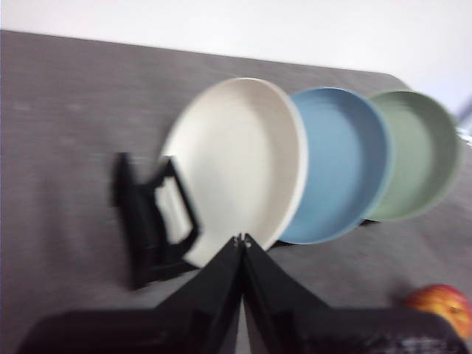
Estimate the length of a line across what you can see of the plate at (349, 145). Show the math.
True size ≈ 18.2 cm
Opposite edges: (333, 238), (344, 90)
Size in the image = √((344 - 333)² + (238 - 90)²) = 148 px
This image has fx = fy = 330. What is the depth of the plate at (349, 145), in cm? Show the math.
Distance = focal length · true size / size in the image = 330 · 18.2 / 148 = 40.6 cm
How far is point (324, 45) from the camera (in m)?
0.852
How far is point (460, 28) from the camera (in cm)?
98.6
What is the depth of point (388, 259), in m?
0.500
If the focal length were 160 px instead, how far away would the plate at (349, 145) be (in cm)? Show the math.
Distance = focal length · true size / size in the image = 160 · 18.2 / 148 = 19.7 cm
